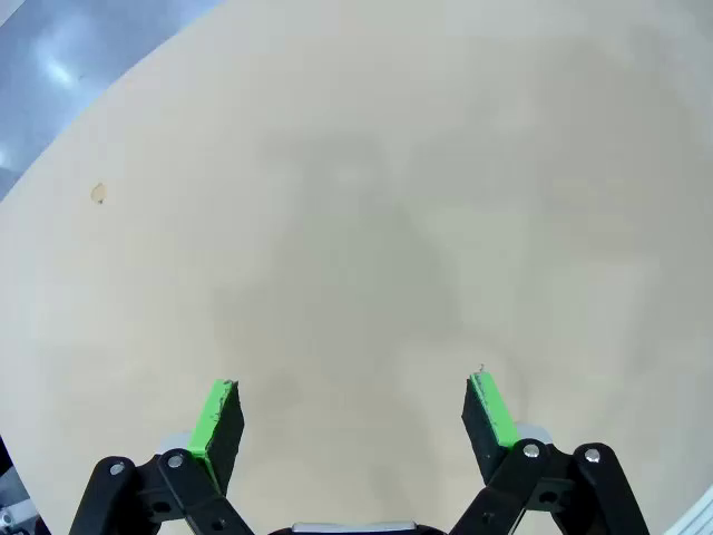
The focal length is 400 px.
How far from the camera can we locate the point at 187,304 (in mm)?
265

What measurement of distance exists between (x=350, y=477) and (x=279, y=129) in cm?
24.3

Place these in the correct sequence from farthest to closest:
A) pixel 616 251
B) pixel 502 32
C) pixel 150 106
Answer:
pixel 150 106, pixel 502 32, pixel 616 251

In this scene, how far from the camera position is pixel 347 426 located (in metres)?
0.245

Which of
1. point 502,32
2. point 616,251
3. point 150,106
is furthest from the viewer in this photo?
point 150,106

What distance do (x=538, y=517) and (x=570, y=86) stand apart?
1.038 ft

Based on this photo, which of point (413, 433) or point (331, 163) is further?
point (331, 163)

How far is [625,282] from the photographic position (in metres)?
0.236

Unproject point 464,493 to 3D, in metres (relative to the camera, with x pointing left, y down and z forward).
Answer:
(-0.071, 0.144, 0.232)

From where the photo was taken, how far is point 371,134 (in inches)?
10.48

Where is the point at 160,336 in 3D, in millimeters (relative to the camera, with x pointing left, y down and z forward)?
(139, 45, 265)

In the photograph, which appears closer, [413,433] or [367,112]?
[413,433]

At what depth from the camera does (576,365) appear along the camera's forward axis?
23.4 cm

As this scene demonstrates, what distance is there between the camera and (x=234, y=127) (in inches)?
10.94

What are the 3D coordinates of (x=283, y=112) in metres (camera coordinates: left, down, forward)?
(0.052, -0.118, 0.275)

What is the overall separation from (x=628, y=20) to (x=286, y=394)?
43.2 centimetres

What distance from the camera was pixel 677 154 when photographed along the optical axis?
241mm

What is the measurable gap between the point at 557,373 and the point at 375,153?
0.190 m

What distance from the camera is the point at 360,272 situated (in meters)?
0.256

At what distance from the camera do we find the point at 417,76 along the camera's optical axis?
269 millimetres

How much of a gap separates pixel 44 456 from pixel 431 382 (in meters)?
0.350

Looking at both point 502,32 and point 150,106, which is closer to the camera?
point 502,32

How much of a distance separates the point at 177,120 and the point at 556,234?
0.963 feet
